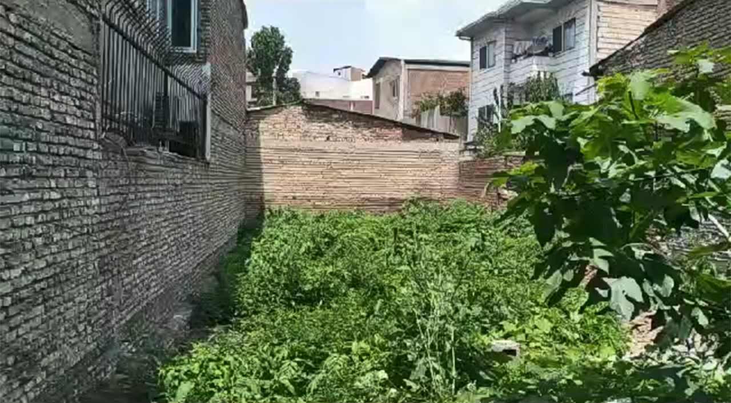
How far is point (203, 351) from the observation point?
5840 mm

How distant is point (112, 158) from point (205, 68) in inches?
232

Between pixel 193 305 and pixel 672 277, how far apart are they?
6.76 m

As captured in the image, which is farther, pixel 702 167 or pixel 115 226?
pixel 115 226

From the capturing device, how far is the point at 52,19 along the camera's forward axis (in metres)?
4.45

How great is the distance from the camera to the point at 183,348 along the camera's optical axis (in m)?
6.65

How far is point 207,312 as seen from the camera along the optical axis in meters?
8.37

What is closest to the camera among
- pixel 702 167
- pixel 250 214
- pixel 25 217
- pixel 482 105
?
pixel 702 167

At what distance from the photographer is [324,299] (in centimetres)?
889

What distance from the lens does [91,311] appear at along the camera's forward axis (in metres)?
5.05

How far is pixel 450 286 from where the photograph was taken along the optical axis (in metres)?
6.60

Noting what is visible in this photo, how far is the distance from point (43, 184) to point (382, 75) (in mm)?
36489

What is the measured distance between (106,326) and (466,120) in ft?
83.9

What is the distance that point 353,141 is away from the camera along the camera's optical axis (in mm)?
20609

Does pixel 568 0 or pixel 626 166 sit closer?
pixel 626 166

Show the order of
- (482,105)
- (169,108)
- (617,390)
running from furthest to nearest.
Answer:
1. (482,105)
2. (169,108)
3. (617,390)

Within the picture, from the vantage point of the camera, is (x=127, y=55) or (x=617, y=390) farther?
(x=127, y=55)

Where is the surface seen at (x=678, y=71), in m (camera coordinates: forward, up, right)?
(2.64, 0.43, 1.03)

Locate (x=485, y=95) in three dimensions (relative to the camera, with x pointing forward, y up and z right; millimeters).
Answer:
(27766, 3691, 4146)

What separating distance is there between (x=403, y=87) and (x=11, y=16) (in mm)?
32513

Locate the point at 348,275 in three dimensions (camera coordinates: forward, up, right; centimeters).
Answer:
(955, -89, -21)

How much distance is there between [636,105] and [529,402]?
3.40 feet

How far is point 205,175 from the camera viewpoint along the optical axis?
35.8 ft
